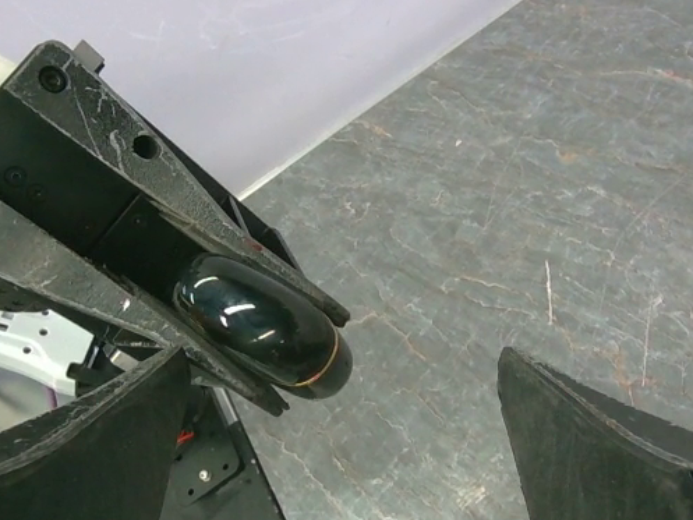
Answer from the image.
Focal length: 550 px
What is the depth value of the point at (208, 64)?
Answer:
The depth is 27.1 inches.
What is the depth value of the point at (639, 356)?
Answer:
The depth is 17.2 inches.
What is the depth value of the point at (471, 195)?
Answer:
The depth is 23.5 inches.
